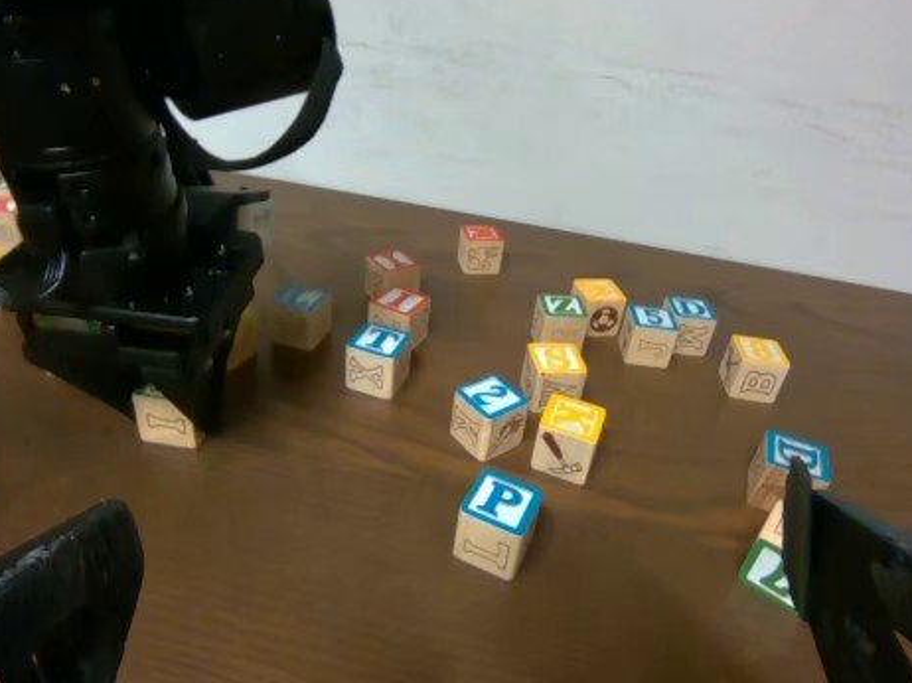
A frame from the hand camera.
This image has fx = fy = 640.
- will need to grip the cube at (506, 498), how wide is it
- About 3.1 centimeters.
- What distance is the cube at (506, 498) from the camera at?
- It's roughly 27.8 centimeters from the lens.
